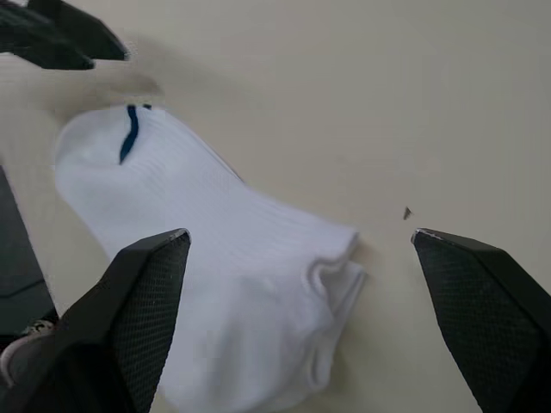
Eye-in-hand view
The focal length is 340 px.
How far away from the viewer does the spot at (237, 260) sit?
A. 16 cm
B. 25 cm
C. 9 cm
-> A
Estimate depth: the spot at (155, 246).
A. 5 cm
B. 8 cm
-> B
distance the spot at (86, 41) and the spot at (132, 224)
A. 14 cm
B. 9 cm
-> A
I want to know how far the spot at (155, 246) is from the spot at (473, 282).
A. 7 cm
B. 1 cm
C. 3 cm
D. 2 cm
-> A
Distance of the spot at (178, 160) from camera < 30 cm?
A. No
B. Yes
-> B
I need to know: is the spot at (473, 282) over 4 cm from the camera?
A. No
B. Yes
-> B
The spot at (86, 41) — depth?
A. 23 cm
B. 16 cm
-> A
